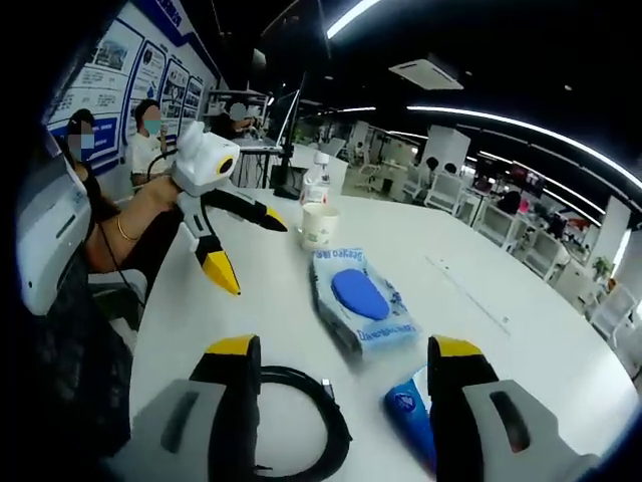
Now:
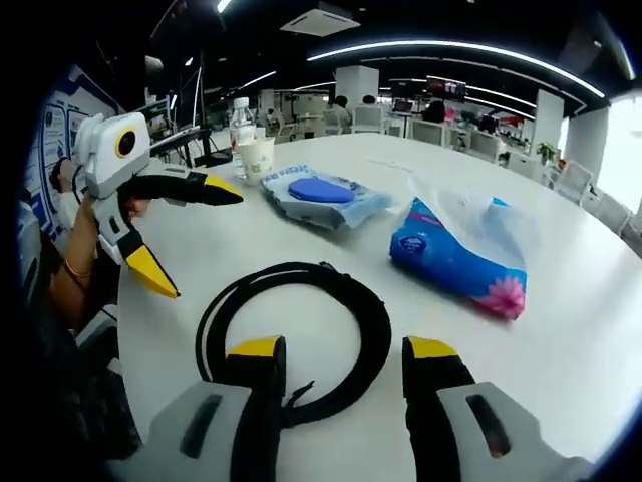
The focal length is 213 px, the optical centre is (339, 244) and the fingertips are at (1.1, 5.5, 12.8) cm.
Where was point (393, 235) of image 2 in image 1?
[393, 387]
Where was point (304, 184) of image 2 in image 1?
[349, 282]
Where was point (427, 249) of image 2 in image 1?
[414, 411]
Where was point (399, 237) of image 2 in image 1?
[396, 392]
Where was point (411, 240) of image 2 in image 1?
[405, 399]
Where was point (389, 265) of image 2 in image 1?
[381, 406]
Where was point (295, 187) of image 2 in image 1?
[339, 283]
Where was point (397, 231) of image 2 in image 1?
[398, 386]
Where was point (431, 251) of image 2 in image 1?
[415, 414]
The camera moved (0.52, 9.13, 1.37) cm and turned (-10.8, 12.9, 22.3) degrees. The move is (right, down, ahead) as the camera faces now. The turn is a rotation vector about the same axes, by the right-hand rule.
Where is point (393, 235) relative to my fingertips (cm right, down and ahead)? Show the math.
Match in image 1: (393, 387)
Lens distortion: too large to triangulate
Depth by eye: about 18.8 cm
Right of the camera = (x - centre x) * depth / focal length = (393 - 339) * 18.8 / 213 = 4.8 cm
Down from the camera = (y - centre y) * depth / focal length = (235 - 244) * 18.8 / 213 = -0.8 cm
From the fingertips = (right, down, depth) - fingertips = (4.8, -0.8, 18.8) - (1.1, 5.5, 12.8) = (3.7, -6.3, 6.0) cm
Between the fingers? no
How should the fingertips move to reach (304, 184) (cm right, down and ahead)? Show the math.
Match in image 1: (349, 282)
Lens distortion: small
With the camera's turn undone = (349, 282) rotated by (10.8, -12.9, -22.3) degrees = (308, 245)
Shift in y = 245 - 184 = 61 px
Pixels from centre = 245 - 244 = 1 px
Depth = (focal length * move down - pixels from centre * move ahead) / shift = (213 * 9.13 - 1 * 1.37) / 61 = (1944.69 - 1.37) / 61 = 1943.32 / 61 = 31.9 cm
Right of the camera: about -5.4 cm
Down from the camera: about -9.3 cm
From the fingertips = (right, down, depth) - fingertips = (-5.4, -9.3, 31.9) - (1.1, 5.5, 12.8) = (-6.5, -14.8, 19.1) cm
Between the fingers? no
